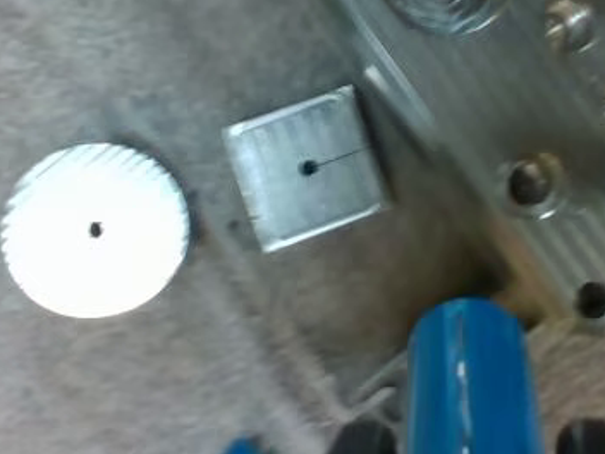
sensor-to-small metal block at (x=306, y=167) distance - 12.2 inches
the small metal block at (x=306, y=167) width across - 1.6 inches
